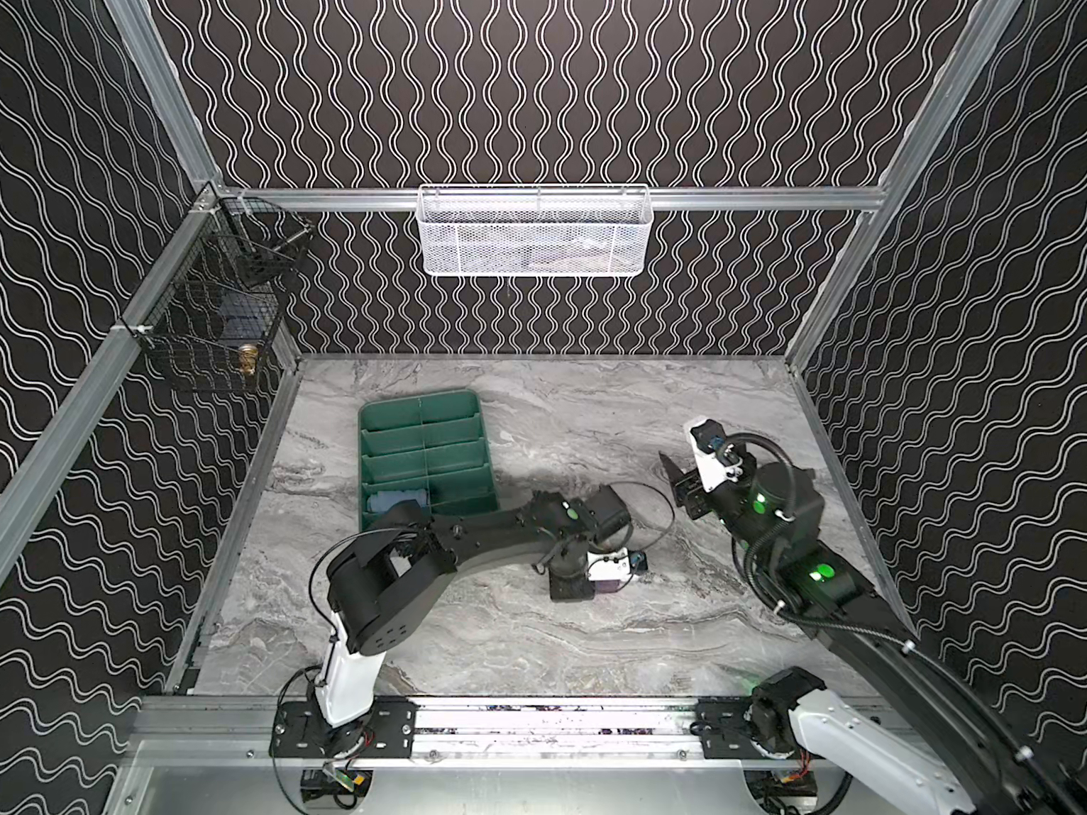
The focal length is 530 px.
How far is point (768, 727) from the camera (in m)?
0.67
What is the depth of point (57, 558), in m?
0.64
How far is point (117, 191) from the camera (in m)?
0.72
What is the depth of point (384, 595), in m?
0.49
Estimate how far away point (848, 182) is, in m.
0.94
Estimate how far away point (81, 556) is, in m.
0.67
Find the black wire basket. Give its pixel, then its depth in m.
(217, 312), 0.939 m
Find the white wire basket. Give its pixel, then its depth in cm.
(460, 237), 87.4 cm
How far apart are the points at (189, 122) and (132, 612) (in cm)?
75.4
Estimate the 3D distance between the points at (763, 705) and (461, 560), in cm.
45.9
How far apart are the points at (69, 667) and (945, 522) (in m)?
1.23
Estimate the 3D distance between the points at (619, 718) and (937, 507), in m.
0.59
